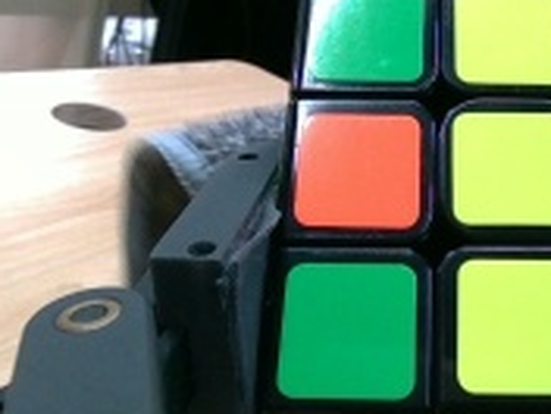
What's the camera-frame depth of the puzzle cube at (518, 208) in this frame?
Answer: Around 8.5 centimeters.
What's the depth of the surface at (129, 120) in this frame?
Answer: Around 53.1 centimeters.
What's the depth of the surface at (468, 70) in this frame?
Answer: Around 9.3 centimeters.
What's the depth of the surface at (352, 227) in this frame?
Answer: Around 9.0 centimeters.
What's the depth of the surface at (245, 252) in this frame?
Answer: Around 8.0 centimeters.
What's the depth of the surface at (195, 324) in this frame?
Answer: Around 7.9 centimeters.
